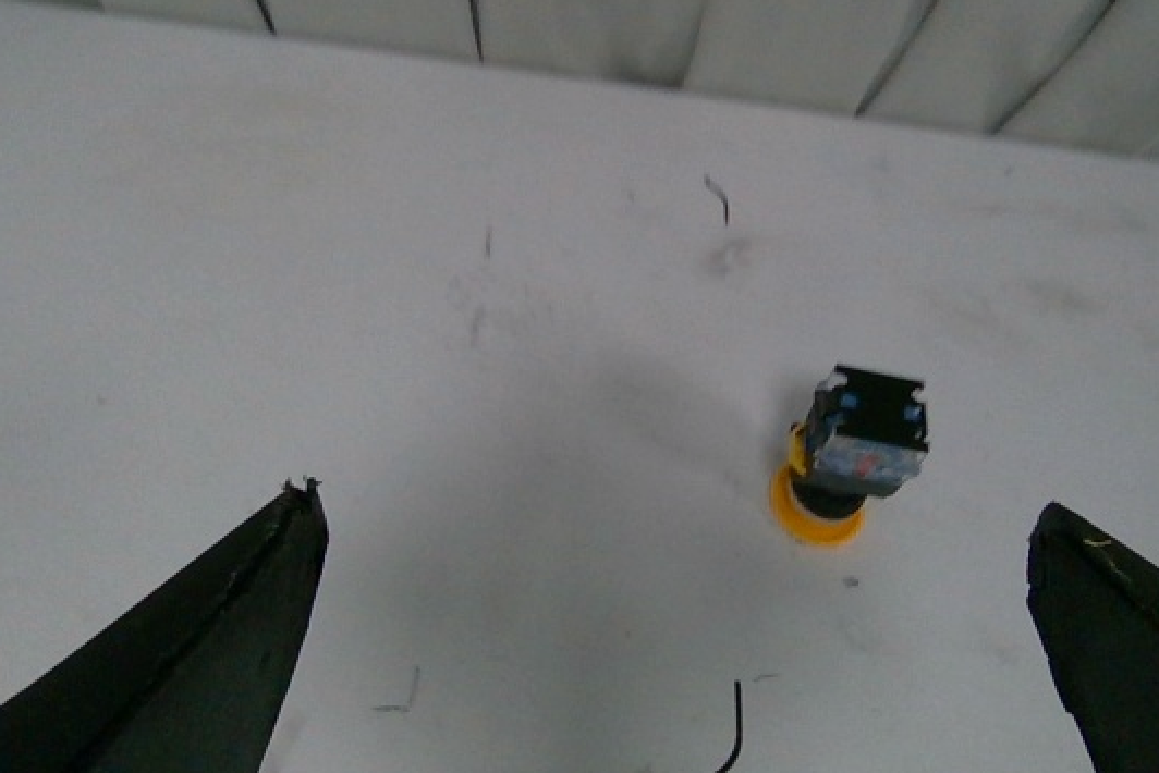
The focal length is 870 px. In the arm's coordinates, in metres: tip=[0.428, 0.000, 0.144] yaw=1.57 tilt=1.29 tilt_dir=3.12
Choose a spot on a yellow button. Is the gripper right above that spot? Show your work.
Yellow button: at (852, 464)
Where the gripper would land: below the image
Offset right in the image ≈ 0.100 m
Offset up in the image ≈ 0.114 m
Image right, in the arm's axes = (cos(yaw), sin(yaw)) = (cos(1.57), sin(1.57)) = (0.001, 1.000)
Image up, in the arm's axes = (-sin(yaw), cos(yaw)) = (-1.000, 0.001)
Move = offset right × image right + offset up × image up = 0.100 × (0.001, 1.000) + 0.114 × (-1.000, 0.001) = (-0.114, 0.100) m
New position = tip + move = (0.428, 0.000) + (-0.114, 0.100) = (0.314, 0.100) m
Distance to move = √((-0.114)² + 0.100²) = 0.152 m
Lined up (within 0.02 m)? 0.152 ≥ 0.02, so no
